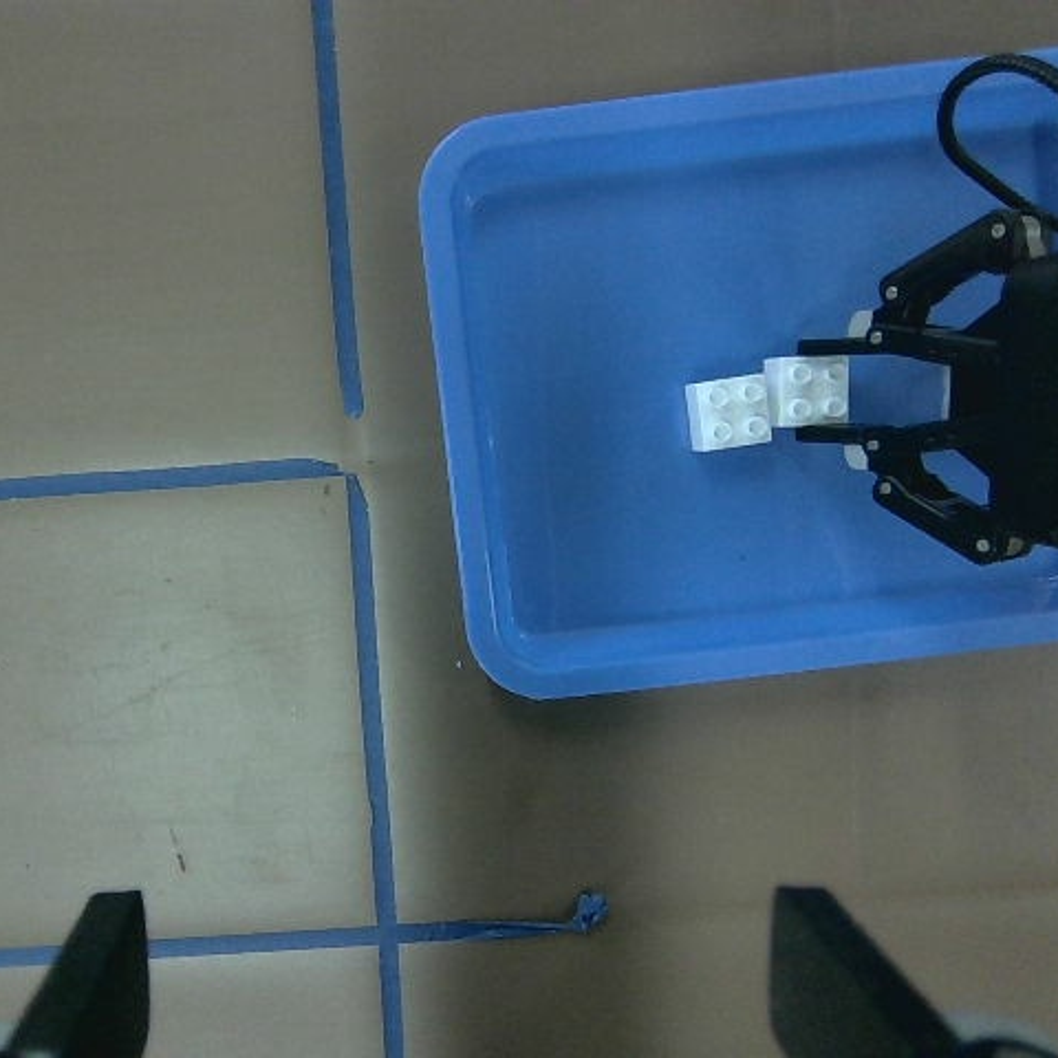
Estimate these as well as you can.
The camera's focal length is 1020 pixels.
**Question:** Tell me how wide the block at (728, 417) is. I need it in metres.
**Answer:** ~0.037 metres

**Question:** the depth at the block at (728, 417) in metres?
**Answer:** ~0.474 metres

